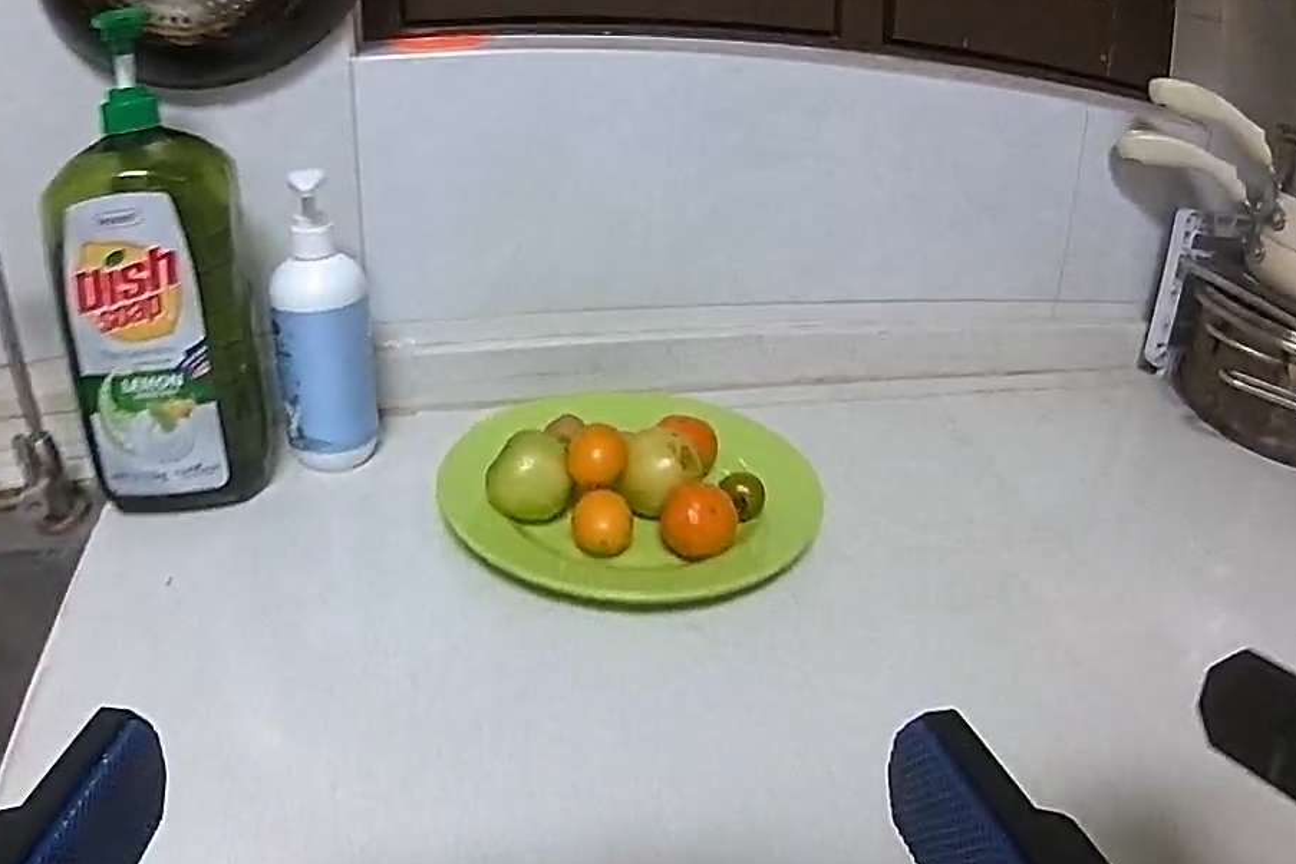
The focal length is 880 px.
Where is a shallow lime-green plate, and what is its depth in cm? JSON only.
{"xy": [540, 556], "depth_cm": 45.0}
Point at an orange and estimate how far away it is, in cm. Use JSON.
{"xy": [699, 517], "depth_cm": 44.5}
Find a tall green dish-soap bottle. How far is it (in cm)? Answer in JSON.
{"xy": [142, 218], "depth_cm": 41.7}
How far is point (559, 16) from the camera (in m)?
0.58
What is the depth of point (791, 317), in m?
0.65
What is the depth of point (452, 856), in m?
0.31
